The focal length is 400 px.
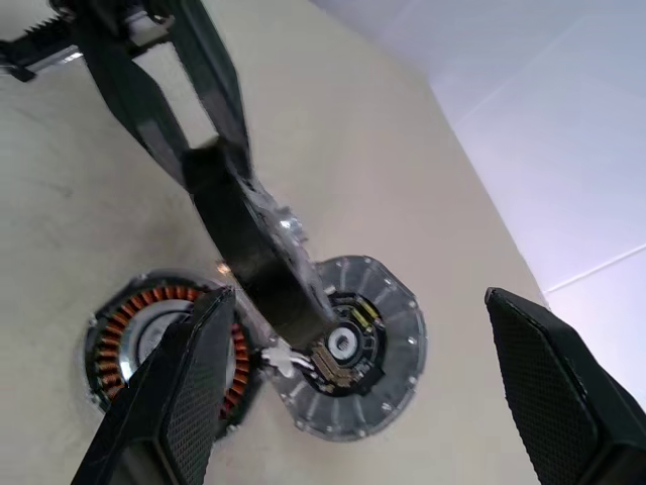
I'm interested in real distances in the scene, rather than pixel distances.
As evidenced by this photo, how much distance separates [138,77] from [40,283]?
11.9 cm

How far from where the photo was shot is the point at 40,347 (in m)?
0.17

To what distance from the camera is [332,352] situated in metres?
0.18

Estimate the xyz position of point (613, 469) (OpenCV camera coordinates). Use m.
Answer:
(0.046, 0.036, 0.062)

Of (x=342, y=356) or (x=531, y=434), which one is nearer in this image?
(x=531, y=434)

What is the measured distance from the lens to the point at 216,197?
11.6cm

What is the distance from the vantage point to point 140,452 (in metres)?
0.06

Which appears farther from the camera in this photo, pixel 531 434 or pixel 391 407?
pixel 391 407

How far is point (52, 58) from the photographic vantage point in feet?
0.53

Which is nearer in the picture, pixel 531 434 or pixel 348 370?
pixel 531 434

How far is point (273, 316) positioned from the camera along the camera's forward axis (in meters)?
0.12

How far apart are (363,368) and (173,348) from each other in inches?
4.30

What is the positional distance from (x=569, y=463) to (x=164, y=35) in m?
0.16

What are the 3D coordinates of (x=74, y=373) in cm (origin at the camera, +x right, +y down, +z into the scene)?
(-11.1, 6.0, 17.8)

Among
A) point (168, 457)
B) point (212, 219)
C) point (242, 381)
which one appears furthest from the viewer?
point (242, 381)

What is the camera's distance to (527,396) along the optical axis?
8.3cm

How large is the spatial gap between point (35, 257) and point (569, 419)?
0.22m

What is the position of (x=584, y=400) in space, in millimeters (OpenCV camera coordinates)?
(45, 27, 66)

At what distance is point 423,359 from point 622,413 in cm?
9.4

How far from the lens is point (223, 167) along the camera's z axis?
0.398 ft

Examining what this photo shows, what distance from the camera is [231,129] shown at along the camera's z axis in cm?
12.3

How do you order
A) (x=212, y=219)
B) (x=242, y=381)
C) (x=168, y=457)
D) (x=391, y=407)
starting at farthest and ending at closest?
1. (x=242, y=381)
2. (x=391, y=407)
3. (x=212, y=219)
4. (x=168, y=457)
